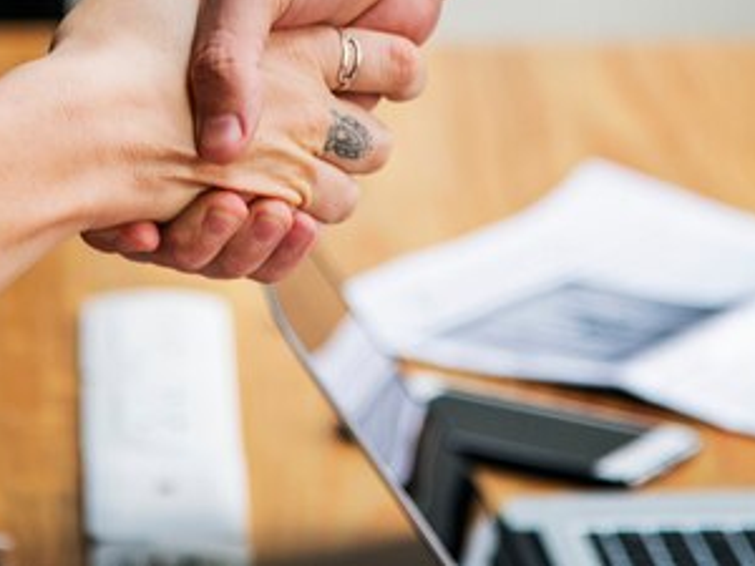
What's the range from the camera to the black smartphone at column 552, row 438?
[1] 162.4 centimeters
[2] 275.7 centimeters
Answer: [1]
